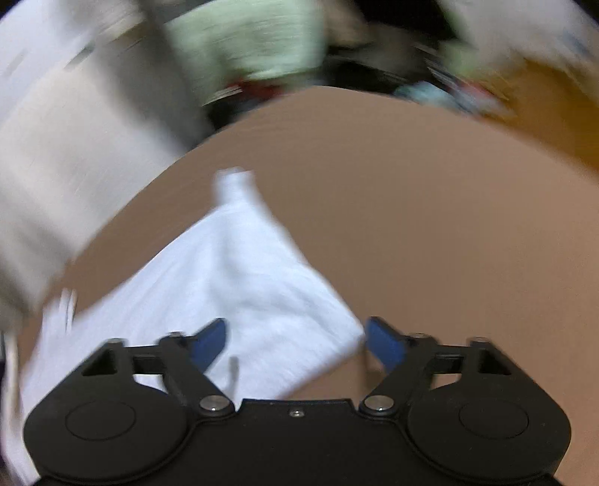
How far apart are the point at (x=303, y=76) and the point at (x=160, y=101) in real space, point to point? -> 545 millimetres
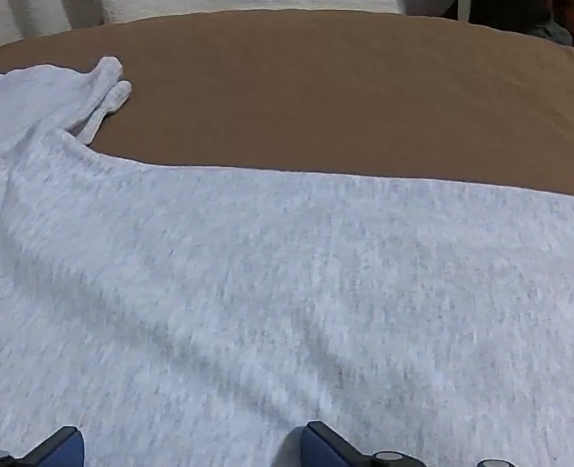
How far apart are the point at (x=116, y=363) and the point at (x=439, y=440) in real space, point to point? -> 111 millimetres
